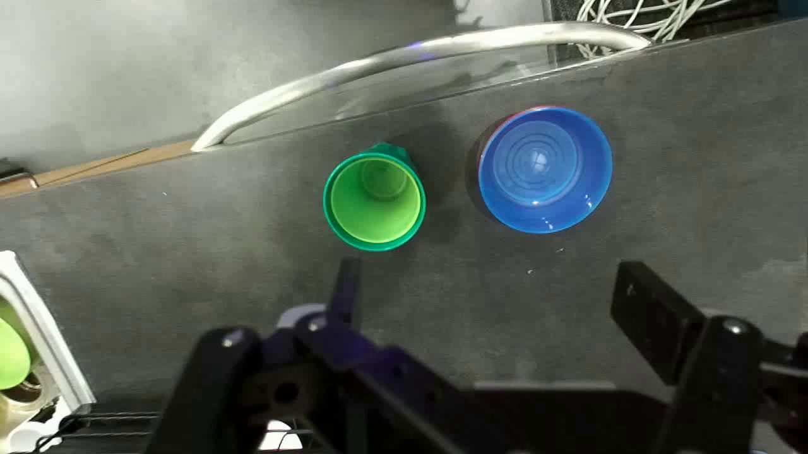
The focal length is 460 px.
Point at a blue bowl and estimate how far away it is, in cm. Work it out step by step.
Position in the image: (545, 159)
Opposite edges: (545, 106), (545, 232)
Span in the image = 232 - 106 = 126 px
Physical span: about 11.8 cm
Distance = focal length * physical span / span in the image = 460 * 11.8 / 126 = 43.1 cm
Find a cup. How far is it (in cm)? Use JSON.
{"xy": [374, 197], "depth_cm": 47.5}
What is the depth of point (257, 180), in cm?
50.3
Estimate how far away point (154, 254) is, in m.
0.542
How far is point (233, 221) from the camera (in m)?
0.521
